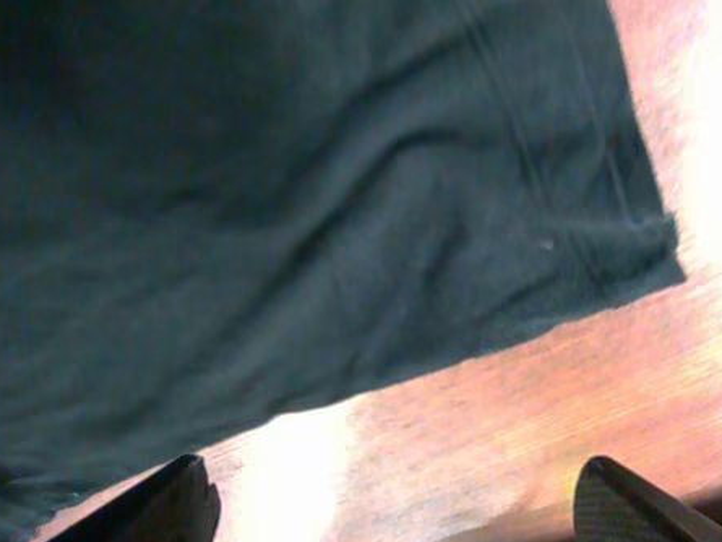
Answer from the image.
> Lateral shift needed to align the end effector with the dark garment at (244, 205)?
left: 56 millimeters
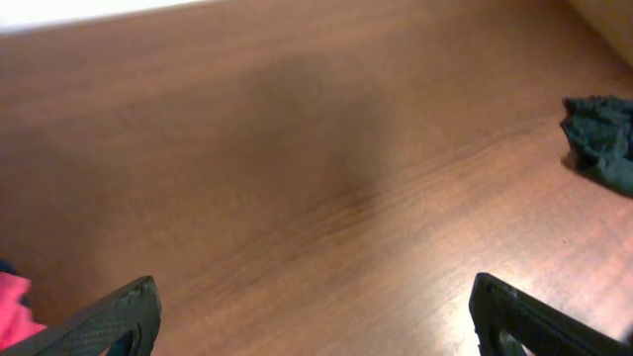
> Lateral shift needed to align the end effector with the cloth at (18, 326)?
left: 221 millimeters
